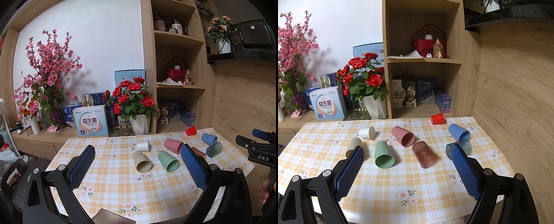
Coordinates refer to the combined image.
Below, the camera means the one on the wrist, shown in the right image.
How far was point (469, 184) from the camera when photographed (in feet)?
0.239

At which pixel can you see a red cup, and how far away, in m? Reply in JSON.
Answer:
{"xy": [437, 118], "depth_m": 0.681}

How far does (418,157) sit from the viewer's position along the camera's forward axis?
0.433 meters

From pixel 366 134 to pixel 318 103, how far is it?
21.47 inches

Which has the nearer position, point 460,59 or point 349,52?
point 460,59

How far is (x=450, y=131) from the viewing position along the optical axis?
0.604 metres

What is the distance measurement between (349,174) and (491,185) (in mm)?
102

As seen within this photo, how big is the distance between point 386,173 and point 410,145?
175 millimetres

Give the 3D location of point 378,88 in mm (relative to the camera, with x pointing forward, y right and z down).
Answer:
(640, -200, -126)

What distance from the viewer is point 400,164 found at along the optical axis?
0.444 m

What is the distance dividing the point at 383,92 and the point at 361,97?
12.7 centimetres

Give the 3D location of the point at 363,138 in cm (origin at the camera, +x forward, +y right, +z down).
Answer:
(57.2, -26.0, 13.3)

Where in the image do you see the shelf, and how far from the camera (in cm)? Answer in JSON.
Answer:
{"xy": [422, 60], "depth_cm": 60.5}

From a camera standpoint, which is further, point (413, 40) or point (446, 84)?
point (446, 84)

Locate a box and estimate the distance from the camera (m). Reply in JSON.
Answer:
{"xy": [327, 104], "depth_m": 0.729}

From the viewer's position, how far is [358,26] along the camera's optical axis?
751 mm

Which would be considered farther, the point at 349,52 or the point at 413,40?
the point at 349,52

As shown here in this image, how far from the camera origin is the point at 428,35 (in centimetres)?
74.3

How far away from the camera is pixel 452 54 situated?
0.739 m

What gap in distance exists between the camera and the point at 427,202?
304 mm
